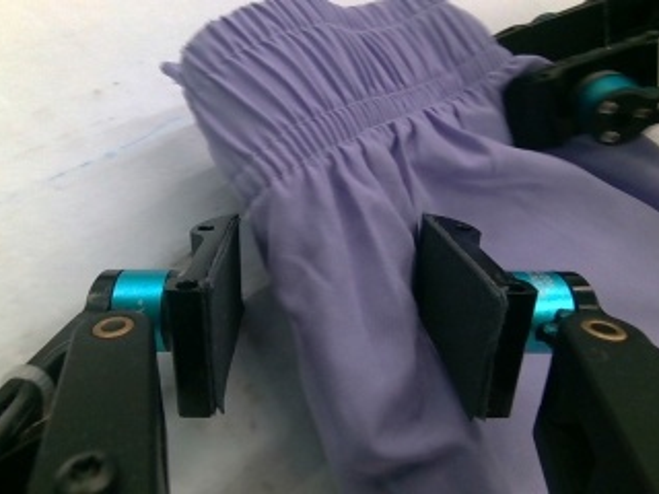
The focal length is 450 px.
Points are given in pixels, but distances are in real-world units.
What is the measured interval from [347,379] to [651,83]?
0.129 metres

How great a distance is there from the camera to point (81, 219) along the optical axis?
10.7cm

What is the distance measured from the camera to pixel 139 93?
0.133m

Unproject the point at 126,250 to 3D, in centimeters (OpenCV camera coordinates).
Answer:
(-5.0, 0.1, 10.6)

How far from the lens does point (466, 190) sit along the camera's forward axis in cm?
11.9

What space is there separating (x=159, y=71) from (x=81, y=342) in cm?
10.9

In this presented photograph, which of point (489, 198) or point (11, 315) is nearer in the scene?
point (11, 315)

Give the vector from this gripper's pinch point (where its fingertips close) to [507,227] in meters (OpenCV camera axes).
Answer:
(0.047, -0.013, 0.009)

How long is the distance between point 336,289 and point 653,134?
0.628 feet

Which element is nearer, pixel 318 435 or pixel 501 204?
pixel 318 435

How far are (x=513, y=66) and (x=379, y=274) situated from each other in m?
0.088

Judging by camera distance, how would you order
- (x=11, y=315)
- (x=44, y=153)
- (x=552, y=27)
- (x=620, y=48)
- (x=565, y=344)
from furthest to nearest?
(x=552, y=27) → (x=620, y=48) → (x=44, y=153) → (x=11, y=315) → (x=565, y=344)

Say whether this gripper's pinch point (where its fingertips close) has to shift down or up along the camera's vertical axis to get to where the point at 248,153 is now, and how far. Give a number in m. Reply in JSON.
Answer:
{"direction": "up", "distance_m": 0.027}

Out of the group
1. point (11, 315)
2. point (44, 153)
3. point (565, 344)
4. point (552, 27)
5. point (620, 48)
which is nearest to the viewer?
point (565, 344)

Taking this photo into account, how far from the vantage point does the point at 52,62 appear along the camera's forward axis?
0.129 metres

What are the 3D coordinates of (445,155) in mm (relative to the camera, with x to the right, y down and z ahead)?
(29, -23, 114)

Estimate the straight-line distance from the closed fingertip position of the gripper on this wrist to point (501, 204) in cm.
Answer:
5.0

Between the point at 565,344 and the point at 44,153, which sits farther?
the point at 44,153

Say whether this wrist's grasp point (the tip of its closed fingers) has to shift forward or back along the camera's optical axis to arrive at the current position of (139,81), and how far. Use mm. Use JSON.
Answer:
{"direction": "forward", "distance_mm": 21}

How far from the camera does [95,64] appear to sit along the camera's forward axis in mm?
133

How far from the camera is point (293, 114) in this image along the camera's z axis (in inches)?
3.88

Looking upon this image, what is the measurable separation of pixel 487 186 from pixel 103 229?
0.325 feet

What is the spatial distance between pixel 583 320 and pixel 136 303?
0.070 m

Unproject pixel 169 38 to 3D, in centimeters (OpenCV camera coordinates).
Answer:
(-5.5, -7.2, 14.9)

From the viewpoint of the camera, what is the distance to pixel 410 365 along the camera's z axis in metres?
0.087

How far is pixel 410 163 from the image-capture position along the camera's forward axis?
0.111 m

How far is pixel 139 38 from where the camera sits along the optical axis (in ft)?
0.475
